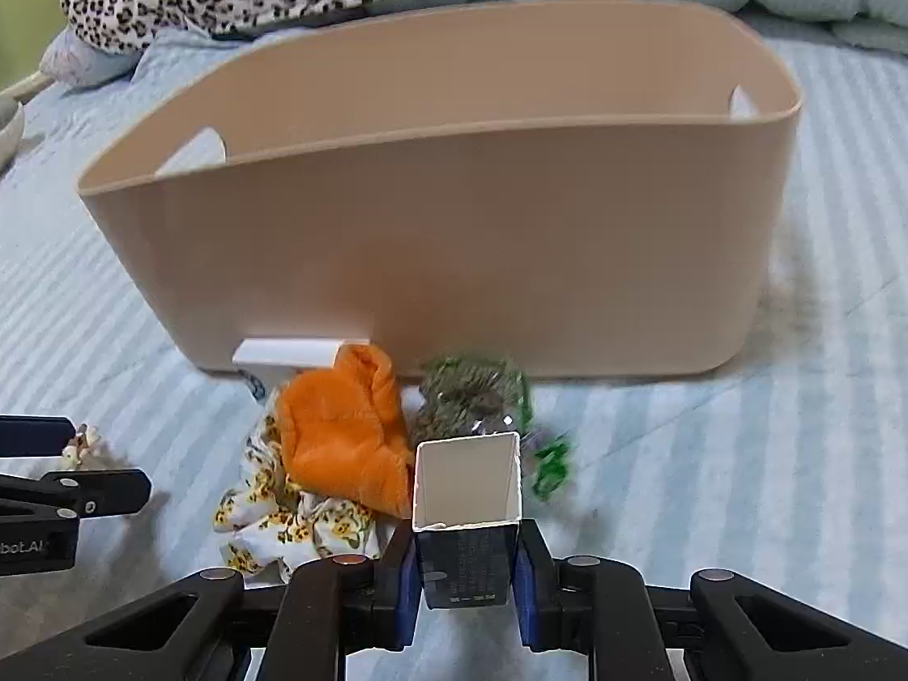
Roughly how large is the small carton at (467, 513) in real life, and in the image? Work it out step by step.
True size ≈ 3.6 cm
Endpoints: (464, 437), (471, 606)
Size in the image = sqrt((471 - 464)^2 + (606 - 437)^2) = 169 px
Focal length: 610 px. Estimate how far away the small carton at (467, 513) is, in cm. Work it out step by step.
Depth = focal length * true size / size in the image = 610 * 3.6 / 169 = 13.0 cm
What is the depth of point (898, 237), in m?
0.275
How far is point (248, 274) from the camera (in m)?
0.214
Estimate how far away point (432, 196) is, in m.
0.177
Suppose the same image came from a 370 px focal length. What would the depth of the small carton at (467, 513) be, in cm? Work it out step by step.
Depth = focal length * true size / size in the image = 370 * 3.6 / 169 = 7.9 cm
